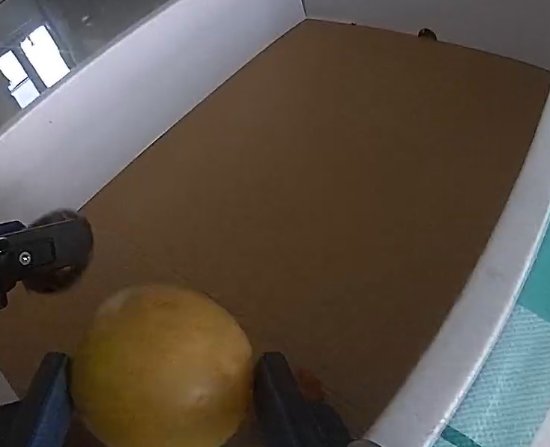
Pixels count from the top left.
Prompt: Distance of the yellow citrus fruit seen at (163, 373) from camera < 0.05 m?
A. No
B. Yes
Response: A

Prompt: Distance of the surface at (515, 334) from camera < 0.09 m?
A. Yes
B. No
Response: B

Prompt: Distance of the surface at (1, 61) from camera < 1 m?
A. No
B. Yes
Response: A

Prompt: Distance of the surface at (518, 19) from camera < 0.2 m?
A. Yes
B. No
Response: B

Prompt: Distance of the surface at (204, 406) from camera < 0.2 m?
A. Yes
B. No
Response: A

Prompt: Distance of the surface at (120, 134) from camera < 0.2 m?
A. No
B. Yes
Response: A

